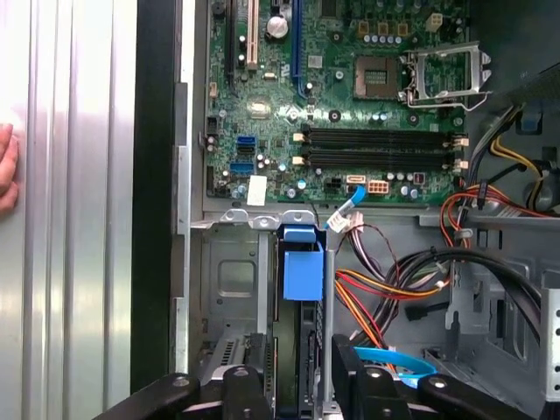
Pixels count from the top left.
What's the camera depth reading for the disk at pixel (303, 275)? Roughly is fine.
That's 185 millimeters.
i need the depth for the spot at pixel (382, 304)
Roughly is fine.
279 millimeters, roughly.
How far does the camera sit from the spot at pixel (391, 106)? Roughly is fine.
That's 325 millimeters.
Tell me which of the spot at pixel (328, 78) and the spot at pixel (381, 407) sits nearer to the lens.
The spot at pixel (381, 407) is closest.
